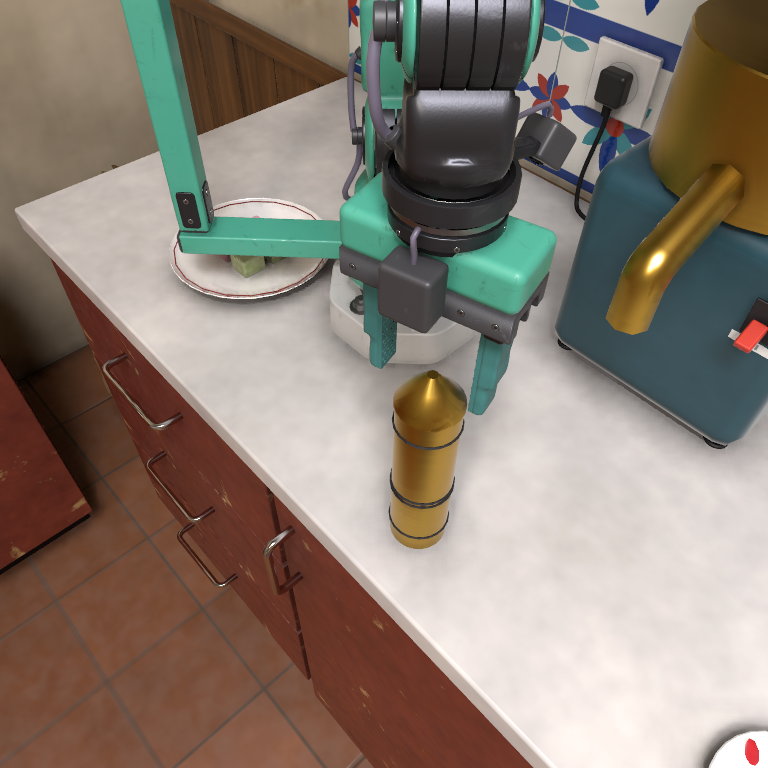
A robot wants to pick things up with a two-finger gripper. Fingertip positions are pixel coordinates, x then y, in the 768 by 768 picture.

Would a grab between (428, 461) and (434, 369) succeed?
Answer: Yes

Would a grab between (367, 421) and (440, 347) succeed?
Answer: No

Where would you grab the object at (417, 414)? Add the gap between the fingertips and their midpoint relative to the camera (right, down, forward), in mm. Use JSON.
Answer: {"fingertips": [[378, 407], [481, 413]], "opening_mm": 72, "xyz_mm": [32, 18, 471]}

